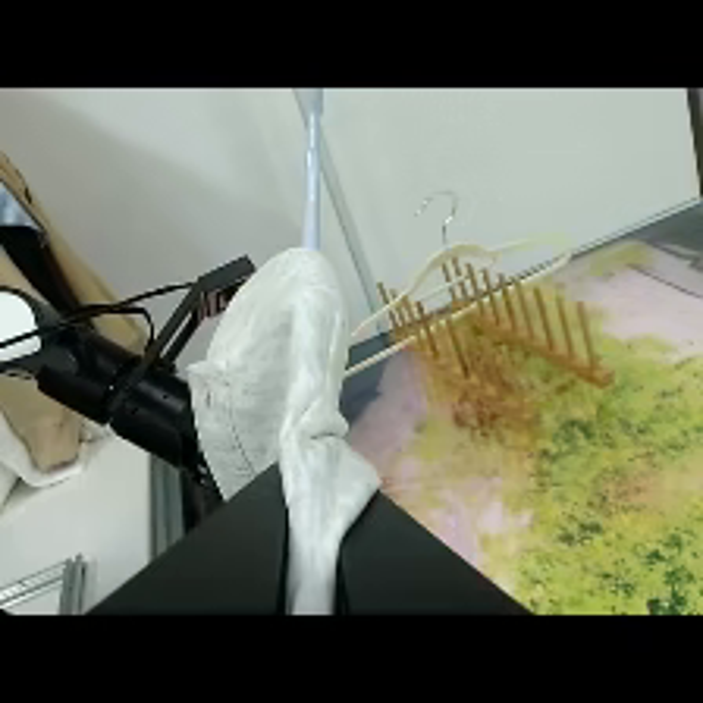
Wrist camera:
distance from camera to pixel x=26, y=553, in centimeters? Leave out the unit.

103.9

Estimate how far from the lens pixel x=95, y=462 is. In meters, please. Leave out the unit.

1.244

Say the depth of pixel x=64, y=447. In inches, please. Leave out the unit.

48.6

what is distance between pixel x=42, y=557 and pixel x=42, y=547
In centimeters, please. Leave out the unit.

2.5

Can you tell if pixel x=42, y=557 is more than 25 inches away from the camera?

yes

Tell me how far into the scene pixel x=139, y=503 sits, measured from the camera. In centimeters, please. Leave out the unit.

105.8

